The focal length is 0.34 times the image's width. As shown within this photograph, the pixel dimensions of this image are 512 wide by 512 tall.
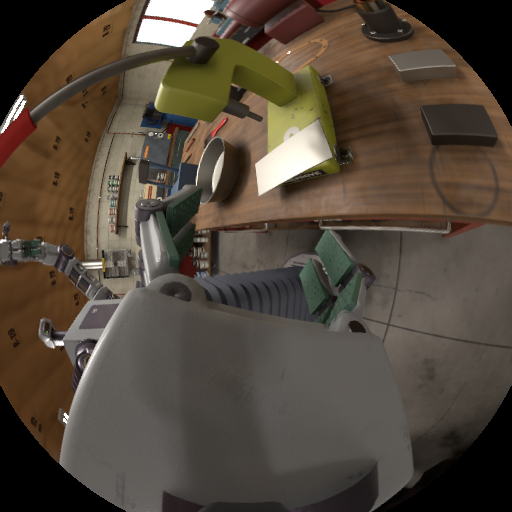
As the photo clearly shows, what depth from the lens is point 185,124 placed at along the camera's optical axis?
219.8 centimetres

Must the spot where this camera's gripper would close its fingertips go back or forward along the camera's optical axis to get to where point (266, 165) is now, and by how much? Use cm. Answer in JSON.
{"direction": "forward", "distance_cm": 18.0}

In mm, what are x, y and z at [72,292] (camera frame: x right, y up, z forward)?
(-2535, -504, 1371)

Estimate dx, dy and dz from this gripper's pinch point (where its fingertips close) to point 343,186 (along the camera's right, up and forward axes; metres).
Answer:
(0.136, 0.097, 0.103)

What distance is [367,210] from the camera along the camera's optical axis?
0.673ft

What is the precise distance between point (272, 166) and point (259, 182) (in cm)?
4.5

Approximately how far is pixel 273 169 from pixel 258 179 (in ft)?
0.150

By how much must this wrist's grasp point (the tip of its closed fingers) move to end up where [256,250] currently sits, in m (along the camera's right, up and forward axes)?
(0.004, 0.047, 1.735)

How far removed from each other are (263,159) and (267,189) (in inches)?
2.81

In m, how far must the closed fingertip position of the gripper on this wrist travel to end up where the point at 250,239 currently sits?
1.825

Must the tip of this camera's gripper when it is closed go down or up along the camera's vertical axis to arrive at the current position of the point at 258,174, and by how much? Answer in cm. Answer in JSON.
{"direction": "up", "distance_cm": 15.6}

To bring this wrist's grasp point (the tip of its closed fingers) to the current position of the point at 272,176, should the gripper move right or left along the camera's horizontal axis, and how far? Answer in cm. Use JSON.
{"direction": "right", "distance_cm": 3.0}

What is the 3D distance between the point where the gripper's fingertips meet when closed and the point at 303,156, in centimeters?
19.8

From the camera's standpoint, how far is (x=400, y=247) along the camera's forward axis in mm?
761

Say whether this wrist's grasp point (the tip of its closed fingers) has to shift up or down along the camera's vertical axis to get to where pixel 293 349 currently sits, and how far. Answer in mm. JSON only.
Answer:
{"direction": "down", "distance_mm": 33}

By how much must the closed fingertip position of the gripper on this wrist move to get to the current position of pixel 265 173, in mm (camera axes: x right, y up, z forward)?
(18, 150, 184)

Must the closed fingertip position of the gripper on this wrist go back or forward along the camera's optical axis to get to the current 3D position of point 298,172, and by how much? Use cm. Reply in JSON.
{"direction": "forward", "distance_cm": 12.0}

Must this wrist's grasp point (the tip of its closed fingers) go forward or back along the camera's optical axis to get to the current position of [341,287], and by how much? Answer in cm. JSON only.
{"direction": "back", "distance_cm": 3.0}

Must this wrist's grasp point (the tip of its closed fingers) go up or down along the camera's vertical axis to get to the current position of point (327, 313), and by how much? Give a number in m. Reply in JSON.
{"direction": "down", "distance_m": 0.047}

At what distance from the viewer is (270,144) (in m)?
0.300
